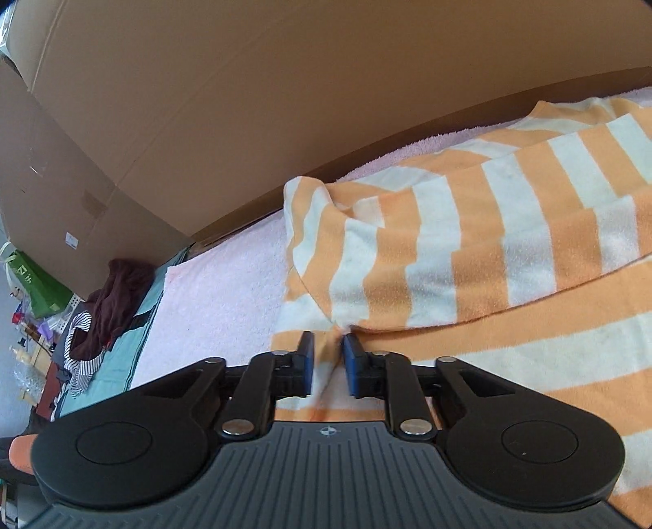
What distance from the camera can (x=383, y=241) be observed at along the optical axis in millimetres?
165

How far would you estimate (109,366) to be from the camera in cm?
47.1

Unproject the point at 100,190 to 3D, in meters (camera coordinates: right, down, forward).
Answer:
(-0.403, -0.137, 0.405)

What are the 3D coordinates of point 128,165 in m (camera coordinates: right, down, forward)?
(-0.267, -0.136, 0.316)

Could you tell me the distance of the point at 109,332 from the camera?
1.743ft

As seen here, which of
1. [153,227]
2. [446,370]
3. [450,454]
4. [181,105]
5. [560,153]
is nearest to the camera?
[450,454]

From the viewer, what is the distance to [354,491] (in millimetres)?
43

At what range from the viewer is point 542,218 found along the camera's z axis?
5.36 inches

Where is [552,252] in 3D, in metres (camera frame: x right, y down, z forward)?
(0.103, -0.008, 0.115)

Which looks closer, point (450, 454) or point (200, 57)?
point (450, 454)

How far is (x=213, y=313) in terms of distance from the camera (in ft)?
0.997

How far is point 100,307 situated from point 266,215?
51.7cm

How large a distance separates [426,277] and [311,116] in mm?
194

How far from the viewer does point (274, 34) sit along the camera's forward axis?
190mm

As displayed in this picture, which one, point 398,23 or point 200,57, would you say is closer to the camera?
point 398,23

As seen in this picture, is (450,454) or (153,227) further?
(153,227)

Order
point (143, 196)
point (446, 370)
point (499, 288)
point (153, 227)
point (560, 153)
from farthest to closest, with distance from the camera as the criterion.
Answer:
point (153, 227) > point (143, 196) > point (560, 153) > point (499, 288) > point (446, 370)

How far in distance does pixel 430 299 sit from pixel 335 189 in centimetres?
15.1

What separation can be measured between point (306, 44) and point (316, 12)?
3.1 cm

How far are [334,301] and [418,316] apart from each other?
4.4 centimetres

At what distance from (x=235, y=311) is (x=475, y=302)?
0.712 ft

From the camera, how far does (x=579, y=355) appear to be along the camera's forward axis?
94 mm

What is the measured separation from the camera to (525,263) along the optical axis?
0.403ft
